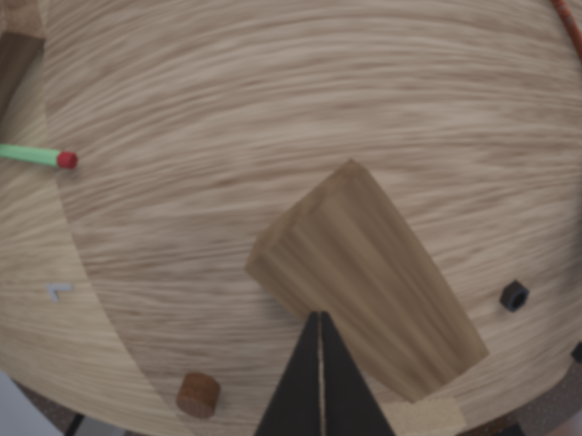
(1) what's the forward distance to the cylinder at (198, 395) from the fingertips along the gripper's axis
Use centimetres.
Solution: Approx. 0.7 centimetres.
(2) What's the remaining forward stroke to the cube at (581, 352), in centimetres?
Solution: Approx. 2.0 centimetres.
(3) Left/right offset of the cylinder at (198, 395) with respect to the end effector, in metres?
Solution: Left: 0.066 metres.
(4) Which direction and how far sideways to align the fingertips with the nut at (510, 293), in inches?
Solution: Right: 4.1 inches.
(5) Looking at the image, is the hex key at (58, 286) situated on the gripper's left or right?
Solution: Left.
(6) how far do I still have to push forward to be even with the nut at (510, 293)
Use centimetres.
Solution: Approx. 2.4 centimetres.
